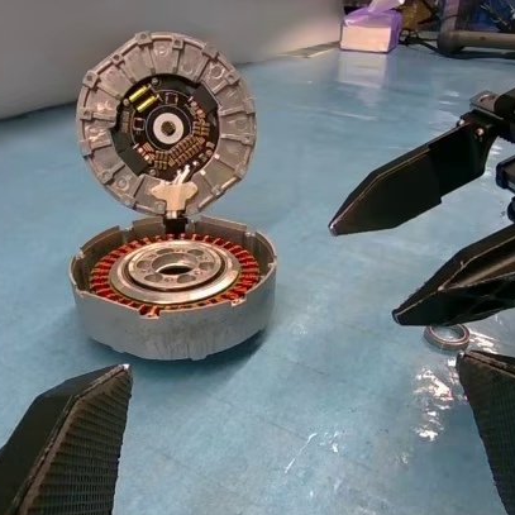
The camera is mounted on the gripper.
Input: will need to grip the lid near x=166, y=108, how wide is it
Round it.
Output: 9 centimeters
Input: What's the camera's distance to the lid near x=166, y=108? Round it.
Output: 24 centimeters
